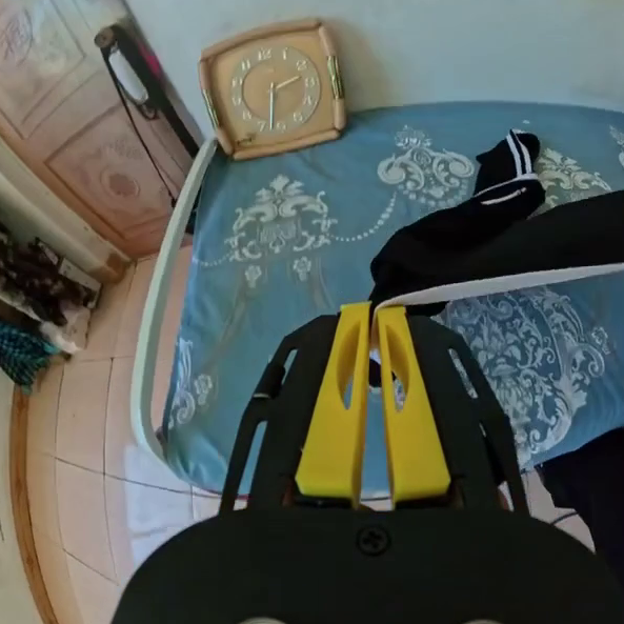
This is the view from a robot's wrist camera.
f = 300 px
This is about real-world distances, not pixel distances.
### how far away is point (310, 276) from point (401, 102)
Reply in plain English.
~0.68 meters

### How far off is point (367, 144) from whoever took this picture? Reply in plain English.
That's 0.74 meters.

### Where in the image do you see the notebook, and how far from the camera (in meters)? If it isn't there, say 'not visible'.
not visible

